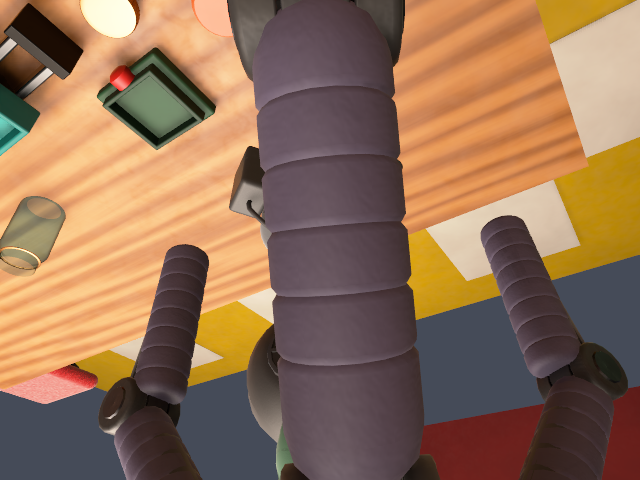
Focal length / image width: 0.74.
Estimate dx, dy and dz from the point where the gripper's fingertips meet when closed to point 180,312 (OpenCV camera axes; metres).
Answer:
(-0.043, 0.039, 0.002)

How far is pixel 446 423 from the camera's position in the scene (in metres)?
4.526

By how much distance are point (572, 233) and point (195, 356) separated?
2.543m

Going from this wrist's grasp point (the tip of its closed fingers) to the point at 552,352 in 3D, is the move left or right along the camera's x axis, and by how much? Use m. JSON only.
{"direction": "right", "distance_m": 0.052}

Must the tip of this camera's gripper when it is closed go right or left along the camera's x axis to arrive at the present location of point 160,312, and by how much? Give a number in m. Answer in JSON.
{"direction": "left", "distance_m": 0.049}

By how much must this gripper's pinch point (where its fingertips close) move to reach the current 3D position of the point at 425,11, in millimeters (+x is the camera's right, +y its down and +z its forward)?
(113, -236, 400)

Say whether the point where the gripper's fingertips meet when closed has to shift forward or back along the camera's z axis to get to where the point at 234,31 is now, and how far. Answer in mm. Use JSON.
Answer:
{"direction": "back", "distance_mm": 87}

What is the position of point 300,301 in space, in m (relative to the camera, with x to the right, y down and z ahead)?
(-0.002, 0.005, 0.042)

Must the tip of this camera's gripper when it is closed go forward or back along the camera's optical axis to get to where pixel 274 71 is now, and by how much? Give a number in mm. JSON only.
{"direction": "back", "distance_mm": 89}

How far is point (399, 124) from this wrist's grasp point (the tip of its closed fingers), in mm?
551

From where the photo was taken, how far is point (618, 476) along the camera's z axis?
358.7cm

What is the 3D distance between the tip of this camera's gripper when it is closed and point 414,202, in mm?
664

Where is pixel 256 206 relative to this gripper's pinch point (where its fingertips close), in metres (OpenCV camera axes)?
(-0.046, -0.003, 0.182)

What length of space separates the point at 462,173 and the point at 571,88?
1228mm

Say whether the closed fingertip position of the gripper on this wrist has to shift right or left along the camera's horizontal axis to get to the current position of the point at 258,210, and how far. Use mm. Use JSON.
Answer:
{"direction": "left", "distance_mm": 45}

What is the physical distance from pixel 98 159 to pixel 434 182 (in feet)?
1.670

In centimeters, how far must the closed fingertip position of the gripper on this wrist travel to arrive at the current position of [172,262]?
5.7

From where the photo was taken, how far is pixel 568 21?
4.873 feet

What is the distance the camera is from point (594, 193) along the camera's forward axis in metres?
2.086

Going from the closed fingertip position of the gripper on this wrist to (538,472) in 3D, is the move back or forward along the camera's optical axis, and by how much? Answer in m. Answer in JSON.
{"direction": "back", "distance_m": 0.039}
